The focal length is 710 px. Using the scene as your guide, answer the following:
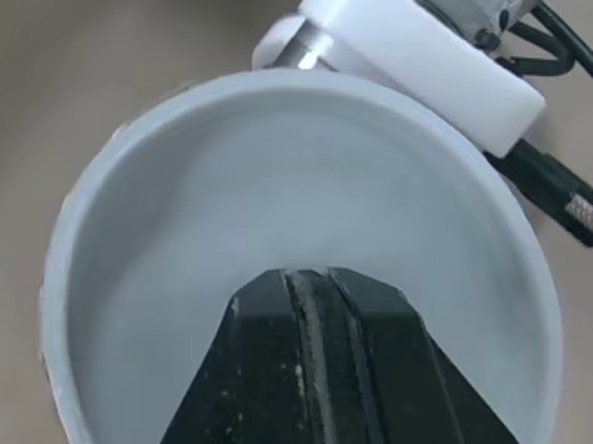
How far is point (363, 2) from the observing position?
15.9cm

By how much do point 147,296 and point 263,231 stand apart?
1.9 centimetres

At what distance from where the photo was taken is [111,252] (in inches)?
3.76

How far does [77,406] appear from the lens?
0.281 ft

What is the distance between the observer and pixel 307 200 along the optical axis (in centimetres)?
10.5

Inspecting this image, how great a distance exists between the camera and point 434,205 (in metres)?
0.105

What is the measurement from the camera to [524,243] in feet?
0.325

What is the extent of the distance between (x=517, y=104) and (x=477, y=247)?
6.4 cm

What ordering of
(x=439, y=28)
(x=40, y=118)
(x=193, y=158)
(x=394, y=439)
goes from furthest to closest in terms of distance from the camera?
(x=40, y=118) > (x=439, y=28) > (x=193, y=158) > (x=394, y=439)

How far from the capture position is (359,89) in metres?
0.099

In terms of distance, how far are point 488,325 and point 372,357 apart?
0.041 meters

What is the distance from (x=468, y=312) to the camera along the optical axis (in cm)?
10.6

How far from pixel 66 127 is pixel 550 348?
171mm

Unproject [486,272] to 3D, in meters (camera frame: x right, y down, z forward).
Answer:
(0.027, 0.007, 0.104)

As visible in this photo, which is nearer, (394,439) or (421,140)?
(394,439)

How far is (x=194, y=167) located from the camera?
9.9 centimetres

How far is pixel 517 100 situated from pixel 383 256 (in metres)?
0.069

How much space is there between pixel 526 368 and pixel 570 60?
0.177 meters

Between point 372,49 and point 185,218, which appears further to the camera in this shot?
point 372,49

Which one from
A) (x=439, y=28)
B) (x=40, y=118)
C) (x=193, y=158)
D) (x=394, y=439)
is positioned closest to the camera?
(x=394, y=439)

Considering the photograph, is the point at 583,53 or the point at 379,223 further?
the point at 583,53

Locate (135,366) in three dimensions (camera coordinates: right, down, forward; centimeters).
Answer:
(-2.2, 2.0, 9.7)

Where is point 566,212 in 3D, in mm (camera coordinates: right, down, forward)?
(67, -2, 182)
